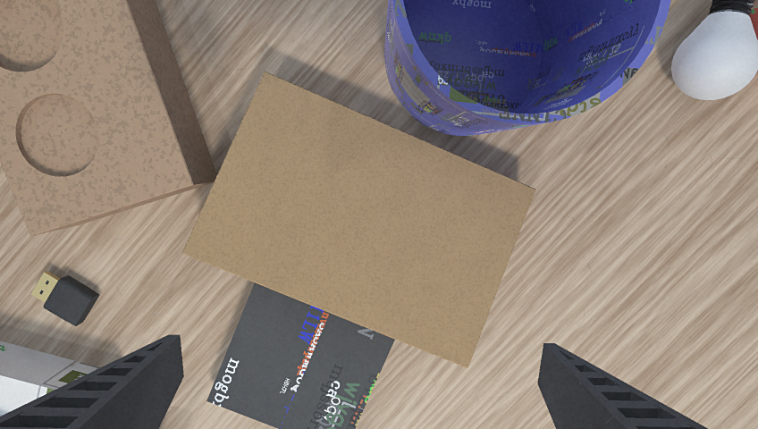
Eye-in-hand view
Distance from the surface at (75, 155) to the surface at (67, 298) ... 3.2 inches
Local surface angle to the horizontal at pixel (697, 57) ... 58 degrees
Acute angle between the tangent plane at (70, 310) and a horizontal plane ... 1 degree
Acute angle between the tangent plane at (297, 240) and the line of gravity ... 78 degrees
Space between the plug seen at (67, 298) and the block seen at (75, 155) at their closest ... 1.1 inches
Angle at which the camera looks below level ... 83 degrees
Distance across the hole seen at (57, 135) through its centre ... 1.4 inches
